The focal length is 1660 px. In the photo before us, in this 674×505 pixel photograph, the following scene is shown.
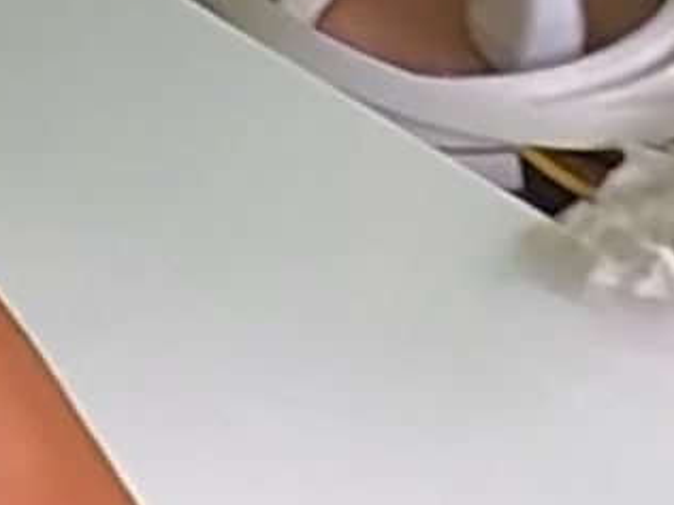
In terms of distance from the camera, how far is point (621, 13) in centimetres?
94.0

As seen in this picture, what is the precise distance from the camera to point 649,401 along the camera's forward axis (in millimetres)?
699

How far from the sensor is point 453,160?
783mm

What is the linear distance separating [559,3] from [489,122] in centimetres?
9.8

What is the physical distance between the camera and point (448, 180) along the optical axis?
30.48 inches

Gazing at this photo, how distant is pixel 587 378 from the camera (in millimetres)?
721

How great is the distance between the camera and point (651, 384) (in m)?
0.695

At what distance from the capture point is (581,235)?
70.4 centimetres

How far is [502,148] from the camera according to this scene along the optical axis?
80.3cm

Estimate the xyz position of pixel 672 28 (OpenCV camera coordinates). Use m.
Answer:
(0.177, -0.118, 0.863)

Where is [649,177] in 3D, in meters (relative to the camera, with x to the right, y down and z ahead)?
(0.144, -0.034, 0.758)

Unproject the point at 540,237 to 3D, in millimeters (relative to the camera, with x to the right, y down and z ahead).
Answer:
(89, -7, 721)

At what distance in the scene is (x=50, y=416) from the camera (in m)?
0.441
